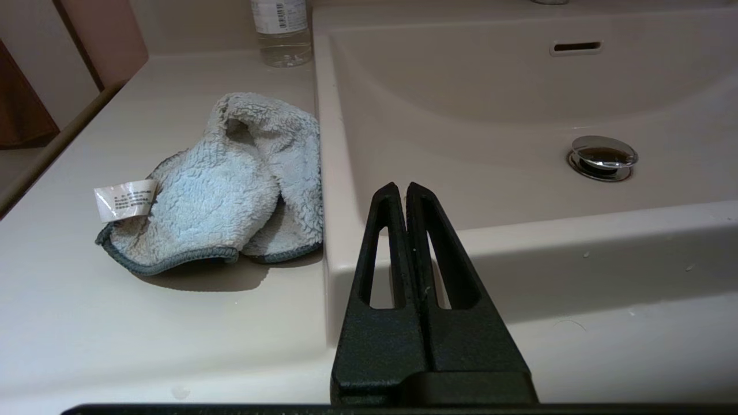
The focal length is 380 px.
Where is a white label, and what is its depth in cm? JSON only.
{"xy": [124, 199], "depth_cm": 20.7}
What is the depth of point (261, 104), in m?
0.220
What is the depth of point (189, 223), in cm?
19.6
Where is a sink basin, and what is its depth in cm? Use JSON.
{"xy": [457, 107], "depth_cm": 44.3}
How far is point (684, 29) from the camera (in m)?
0.440
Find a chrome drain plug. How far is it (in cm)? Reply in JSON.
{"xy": [603, 159], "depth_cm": 38.7}
